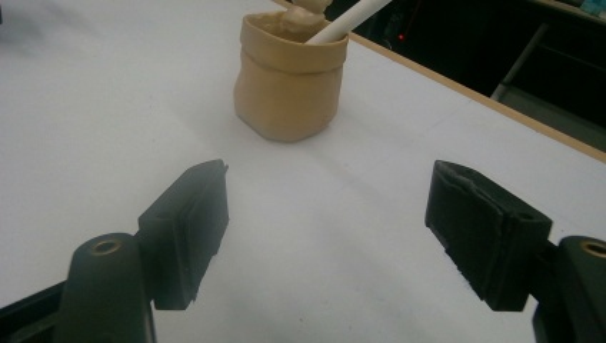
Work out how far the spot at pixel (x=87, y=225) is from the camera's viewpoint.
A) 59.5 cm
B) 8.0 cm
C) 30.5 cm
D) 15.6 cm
D)
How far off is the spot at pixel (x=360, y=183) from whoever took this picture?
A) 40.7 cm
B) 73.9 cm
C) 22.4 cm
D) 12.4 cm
C)
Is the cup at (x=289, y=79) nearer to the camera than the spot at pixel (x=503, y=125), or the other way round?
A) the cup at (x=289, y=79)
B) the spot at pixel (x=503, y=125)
A)
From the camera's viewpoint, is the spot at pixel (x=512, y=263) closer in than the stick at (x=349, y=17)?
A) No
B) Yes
B)
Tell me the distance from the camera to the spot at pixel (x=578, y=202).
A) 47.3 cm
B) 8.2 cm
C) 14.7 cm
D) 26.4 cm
D)
